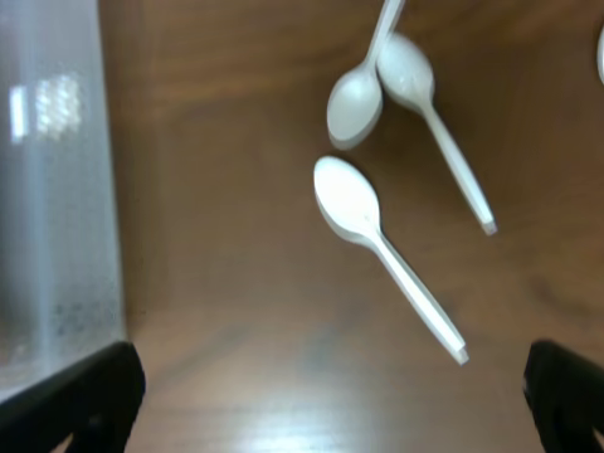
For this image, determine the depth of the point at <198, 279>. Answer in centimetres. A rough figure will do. Approximately 32 cm.
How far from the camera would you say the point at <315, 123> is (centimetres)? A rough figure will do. Approximately 32 cm.
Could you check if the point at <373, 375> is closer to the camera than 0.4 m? Yes.
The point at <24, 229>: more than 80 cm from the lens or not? No.
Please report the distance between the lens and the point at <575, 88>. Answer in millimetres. Approximately 290 mm.
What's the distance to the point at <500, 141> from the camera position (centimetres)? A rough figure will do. Approximately 29 cm.
